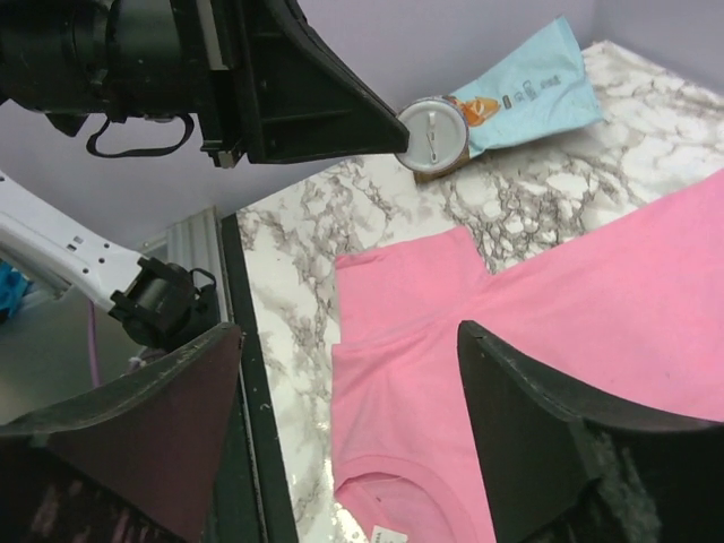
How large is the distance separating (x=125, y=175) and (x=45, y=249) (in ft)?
0.987

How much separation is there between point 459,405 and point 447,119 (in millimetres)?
302

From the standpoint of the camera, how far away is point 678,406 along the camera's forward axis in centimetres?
38.8

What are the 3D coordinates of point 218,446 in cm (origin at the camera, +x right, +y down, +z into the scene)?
(-4.2, 4.9, 12.7)

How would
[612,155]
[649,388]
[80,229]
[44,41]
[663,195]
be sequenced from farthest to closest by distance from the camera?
1. [612,155]
2. [663,195]
3. [80,229]
4. [649,388]
5. [44,41]

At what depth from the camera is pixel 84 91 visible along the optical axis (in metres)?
0.217

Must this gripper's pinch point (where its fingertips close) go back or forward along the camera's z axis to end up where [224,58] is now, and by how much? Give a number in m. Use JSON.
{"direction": "forward", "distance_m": 0.048}

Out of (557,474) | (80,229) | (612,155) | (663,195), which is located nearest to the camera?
(557,474)

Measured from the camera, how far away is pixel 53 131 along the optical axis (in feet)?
2.065

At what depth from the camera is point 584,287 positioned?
1.588ft

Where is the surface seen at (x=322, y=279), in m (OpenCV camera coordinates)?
(-0.057, 0.008, 0.608)

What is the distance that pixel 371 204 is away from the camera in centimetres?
67.4

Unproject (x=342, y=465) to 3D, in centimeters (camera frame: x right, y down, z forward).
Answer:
(-2.3, 18.9, 43.7)

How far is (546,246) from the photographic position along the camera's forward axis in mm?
535

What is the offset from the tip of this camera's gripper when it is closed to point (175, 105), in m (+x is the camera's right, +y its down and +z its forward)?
(-0.090, -0.105, 0.075)

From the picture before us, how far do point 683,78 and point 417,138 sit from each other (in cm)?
62.7

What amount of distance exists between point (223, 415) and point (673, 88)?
768 millimetres

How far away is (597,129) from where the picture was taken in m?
0.629

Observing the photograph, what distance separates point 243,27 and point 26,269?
719mm

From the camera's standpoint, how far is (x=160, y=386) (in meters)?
0.092

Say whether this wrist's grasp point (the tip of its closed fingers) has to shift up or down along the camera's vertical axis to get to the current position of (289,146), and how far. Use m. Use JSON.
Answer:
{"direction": "up", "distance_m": 0.089}

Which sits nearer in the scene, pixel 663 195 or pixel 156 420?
pixel 156 420

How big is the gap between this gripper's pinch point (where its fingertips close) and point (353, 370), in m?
0.354

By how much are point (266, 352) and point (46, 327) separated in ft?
1.392

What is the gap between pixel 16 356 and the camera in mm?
695

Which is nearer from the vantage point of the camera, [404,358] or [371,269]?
[404,358]

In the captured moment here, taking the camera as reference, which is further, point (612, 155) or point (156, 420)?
point (612, 155)
